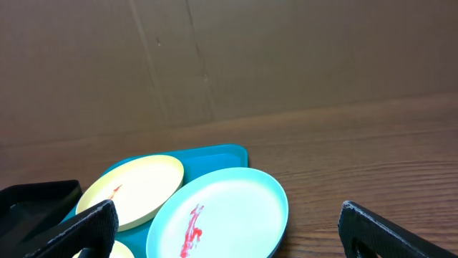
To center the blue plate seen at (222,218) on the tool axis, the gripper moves 8 mm to the left and 174 mm down.
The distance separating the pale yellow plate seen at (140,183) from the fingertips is 391 mm.
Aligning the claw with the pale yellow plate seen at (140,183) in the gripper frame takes 167 mm to the left and 209 mm down.
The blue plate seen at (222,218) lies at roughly 318 mm from the camera.
